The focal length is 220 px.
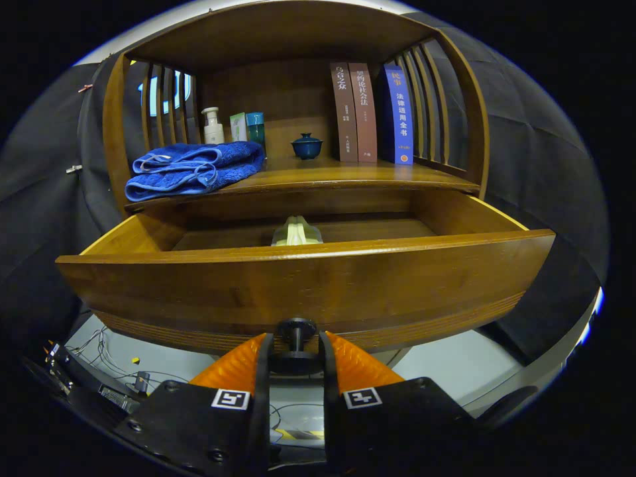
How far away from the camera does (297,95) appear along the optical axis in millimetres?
449

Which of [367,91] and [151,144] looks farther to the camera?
[367,91]

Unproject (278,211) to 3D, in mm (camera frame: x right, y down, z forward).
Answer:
(-72, -59, 392)

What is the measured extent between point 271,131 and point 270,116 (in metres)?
0.051

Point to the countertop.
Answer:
[332,175]

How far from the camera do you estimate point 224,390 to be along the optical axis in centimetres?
5.8

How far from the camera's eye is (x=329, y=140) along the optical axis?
20.53 inches

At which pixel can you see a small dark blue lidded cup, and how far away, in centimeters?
(307,146), 41.8 centimeters

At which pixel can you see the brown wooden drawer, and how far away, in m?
[306,281], 0.118 m

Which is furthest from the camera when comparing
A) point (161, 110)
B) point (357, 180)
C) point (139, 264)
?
point (161, 110)

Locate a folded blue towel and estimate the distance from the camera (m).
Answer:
[191,169], 0.224 m

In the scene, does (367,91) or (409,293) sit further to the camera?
(367,91)

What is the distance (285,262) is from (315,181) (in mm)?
161

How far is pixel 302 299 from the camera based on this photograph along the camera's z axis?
0.407ft

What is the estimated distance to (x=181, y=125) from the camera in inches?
14.43

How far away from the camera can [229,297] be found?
0.399 feet

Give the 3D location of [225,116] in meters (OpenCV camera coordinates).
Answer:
(-0.241, -0.388, 0.465)

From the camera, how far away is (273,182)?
250 millimetres

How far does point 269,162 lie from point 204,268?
39.9 centimetres

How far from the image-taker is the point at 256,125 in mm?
395

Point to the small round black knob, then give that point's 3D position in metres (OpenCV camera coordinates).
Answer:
[296, 329], at (-0.013, 0.067, 0.127)

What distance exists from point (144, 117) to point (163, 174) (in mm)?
187

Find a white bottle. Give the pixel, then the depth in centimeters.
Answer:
(212,126), 38.5 centimeters
